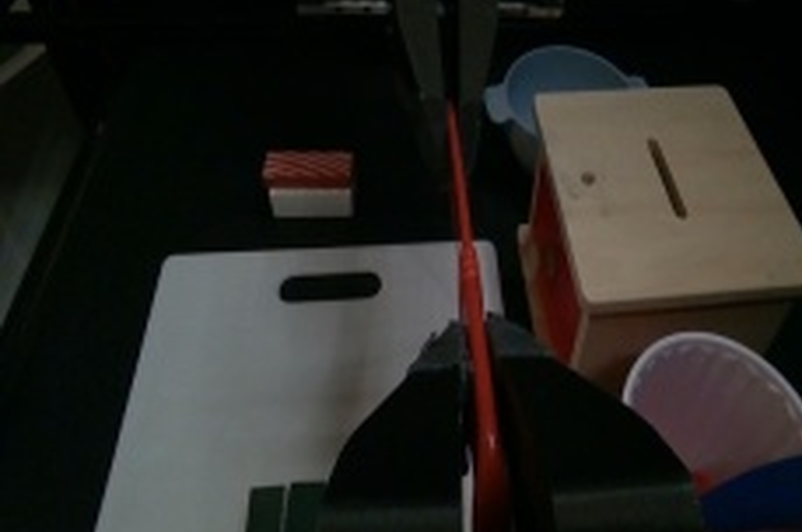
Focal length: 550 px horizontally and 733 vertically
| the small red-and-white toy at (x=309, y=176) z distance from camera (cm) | 44.6 |
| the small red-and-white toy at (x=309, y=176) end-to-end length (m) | 0.072 |
